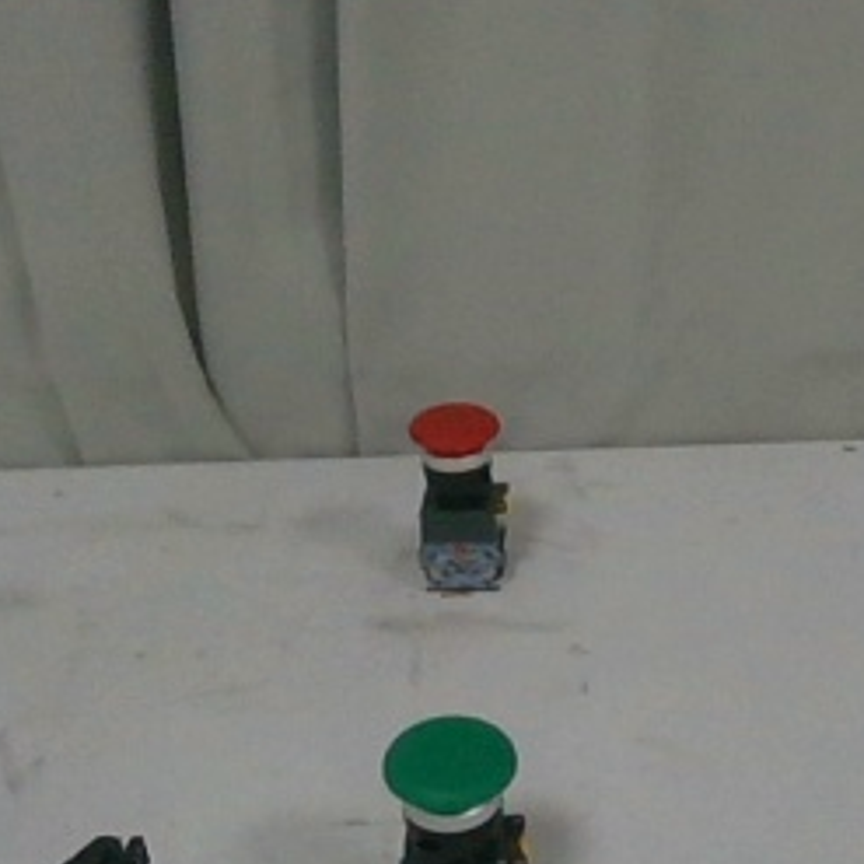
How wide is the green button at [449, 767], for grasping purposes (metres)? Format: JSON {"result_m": 0.037}
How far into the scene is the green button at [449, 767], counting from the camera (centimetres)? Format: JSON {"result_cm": 39.1}
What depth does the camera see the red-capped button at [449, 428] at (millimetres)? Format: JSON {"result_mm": 577}
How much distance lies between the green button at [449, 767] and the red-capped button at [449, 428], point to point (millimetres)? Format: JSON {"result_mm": 216}
